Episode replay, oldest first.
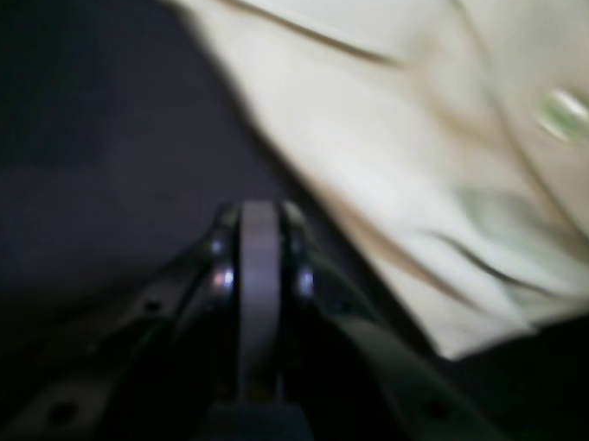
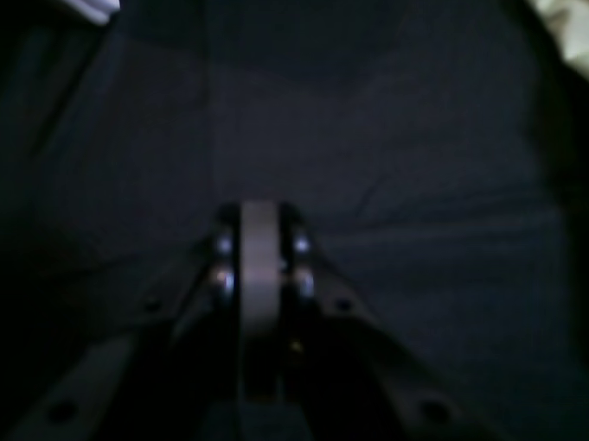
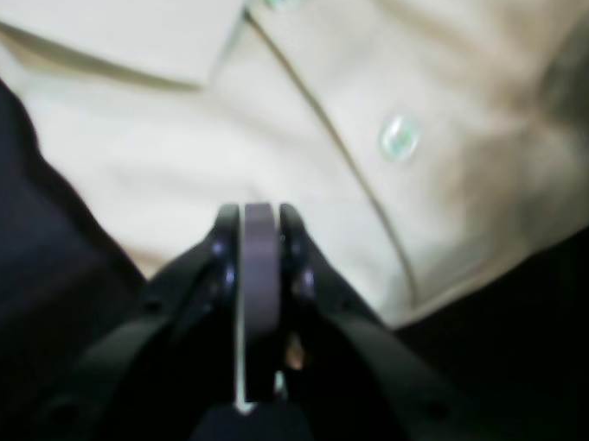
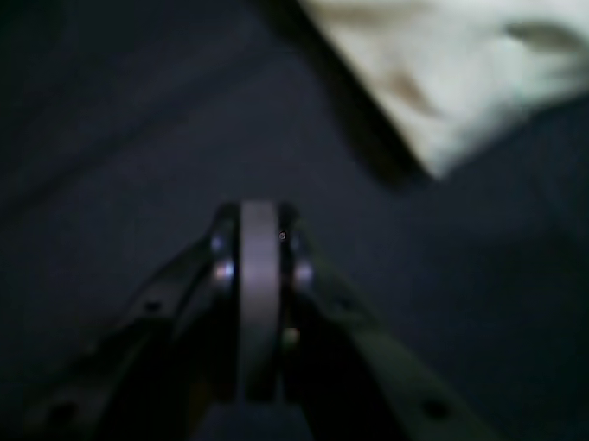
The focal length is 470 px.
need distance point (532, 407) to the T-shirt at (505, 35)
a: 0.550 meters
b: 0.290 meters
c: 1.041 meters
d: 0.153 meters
d

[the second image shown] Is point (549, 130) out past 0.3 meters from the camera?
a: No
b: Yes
a

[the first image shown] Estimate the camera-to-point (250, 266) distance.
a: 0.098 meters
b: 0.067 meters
a

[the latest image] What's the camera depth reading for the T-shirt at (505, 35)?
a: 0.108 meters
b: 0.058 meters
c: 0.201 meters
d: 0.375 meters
c

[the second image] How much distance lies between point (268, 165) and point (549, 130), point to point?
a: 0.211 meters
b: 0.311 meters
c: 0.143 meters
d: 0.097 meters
c

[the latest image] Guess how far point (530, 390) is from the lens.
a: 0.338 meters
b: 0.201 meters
b

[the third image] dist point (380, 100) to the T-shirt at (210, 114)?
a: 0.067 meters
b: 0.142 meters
a

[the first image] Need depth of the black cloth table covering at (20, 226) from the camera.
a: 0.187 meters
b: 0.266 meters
b

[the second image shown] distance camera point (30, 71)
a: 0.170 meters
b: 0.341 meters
b

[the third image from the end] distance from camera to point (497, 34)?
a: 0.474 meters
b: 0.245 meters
b

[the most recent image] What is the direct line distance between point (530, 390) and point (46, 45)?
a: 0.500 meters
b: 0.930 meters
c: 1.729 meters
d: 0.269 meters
d

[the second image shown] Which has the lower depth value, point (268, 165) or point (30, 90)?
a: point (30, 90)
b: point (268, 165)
b

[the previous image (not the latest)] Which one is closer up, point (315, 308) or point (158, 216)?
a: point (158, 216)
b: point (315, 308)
b

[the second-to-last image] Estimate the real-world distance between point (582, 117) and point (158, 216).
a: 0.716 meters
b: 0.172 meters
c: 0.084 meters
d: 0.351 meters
b

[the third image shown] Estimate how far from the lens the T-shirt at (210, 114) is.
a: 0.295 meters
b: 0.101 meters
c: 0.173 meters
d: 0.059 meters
c

